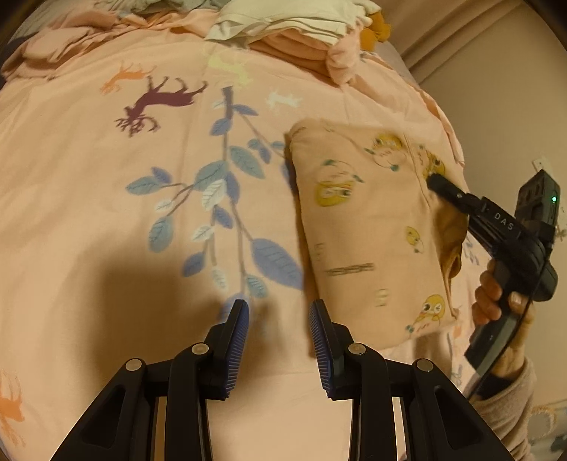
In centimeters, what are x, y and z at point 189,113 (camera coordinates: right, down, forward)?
(-10.0, -12.8, 20.9)

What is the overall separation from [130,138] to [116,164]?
0.034m

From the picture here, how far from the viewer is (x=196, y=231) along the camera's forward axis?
6.40 inches

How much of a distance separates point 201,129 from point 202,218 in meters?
0.104

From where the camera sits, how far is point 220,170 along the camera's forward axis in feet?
0.644

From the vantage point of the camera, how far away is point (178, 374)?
0.191ft

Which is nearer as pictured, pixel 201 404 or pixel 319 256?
pixel 201 404

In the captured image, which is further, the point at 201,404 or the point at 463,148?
the point at 463,148

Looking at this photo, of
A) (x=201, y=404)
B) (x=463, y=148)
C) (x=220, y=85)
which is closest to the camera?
(x=201, y=404)

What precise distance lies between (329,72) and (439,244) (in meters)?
0.388

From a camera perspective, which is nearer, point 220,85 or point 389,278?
point 389,278

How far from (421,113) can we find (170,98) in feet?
2.113

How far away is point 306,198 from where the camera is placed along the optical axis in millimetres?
202

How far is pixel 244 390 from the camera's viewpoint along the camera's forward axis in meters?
0.129

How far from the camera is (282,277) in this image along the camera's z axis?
179mm

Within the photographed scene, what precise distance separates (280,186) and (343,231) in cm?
7.6

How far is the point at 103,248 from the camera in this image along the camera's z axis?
0.124 metres

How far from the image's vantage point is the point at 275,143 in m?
0.243

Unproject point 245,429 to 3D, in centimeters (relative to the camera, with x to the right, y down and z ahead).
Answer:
(-2.7, 14.0, 11.5)

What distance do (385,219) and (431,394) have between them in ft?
0.509

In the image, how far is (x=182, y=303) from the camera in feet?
0.451

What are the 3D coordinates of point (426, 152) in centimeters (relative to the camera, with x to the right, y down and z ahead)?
(15.9, -9.0, 21.0)

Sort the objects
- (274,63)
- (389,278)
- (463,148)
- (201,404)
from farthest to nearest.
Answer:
(463,148), (274,63), (389,278), (201,404)
